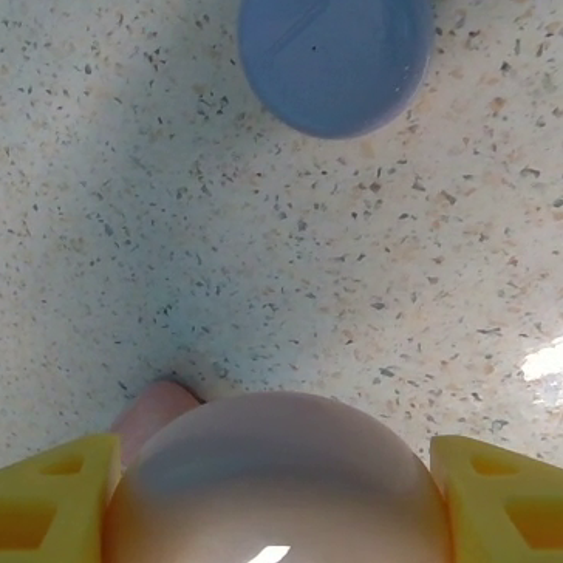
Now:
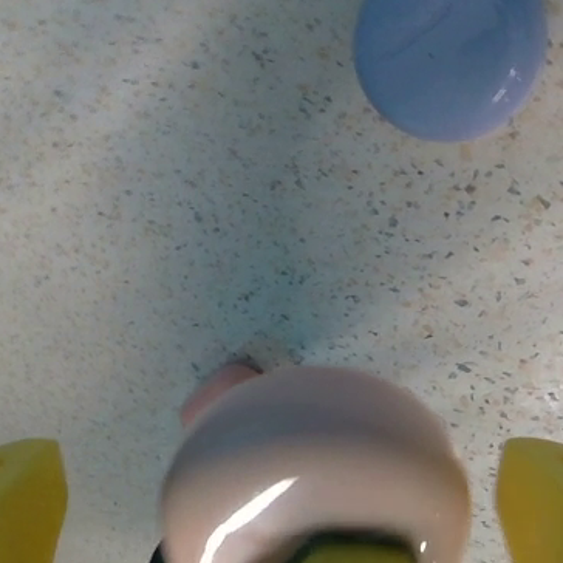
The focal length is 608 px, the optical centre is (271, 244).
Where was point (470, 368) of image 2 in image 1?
[393, 373]
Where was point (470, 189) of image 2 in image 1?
[376, 187]
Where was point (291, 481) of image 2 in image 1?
moved
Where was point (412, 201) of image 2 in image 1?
[319, 203]
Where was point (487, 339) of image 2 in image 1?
[407, 342]
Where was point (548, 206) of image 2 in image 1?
[453, 201]
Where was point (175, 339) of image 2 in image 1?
[99, 358]
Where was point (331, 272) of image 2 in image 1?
[247, 281]
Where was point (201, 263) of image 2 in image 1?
[117, 278]
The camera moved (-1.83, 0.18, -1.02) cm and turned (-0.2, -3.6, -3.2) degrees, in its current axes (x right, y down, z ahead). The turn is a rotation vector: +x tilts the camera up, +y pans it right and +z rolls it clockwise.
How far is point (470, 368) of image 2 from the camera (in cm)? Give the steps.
In image 1: (393, 373)
Lens distortion: small
With the camera's turn undone = (393, 373) rotated by (0.2, 3.6, 3.2) degrees = (426, 380)
Shift in x = 426 - 470 = -44 px
Pixels from centre = 426 - 271 = 155 px
Depth = (focal length · move right - pixels from centre · move ahead) / shift = (608 · (-1.83) - 155 · (-1.02)) / (-44) = (-1112.64 - (-158.1)) / (-44) = -954.54 / (-44) = 21.7 cm
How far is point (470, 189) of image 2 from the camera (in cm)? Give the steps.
In image 1: (376, 187)
Lens distortion: small
With the camera's turn undone = (376, 187) rotated by (0.2, 3.6, 3.2) degrees = (419, 191)
Shift in x = 419 - 470 = -51 px
Pixels from centre = 419 - 271 = 148 px
Depth = (focal length · move right - pixels from centre · move ahead) / shift = (608 · (-1.83) - 148 · (-1.02)) / (-51) = (-1112.64 - (-150.96)) / (-51) = -961.68 / (-51) = 18.9 cm
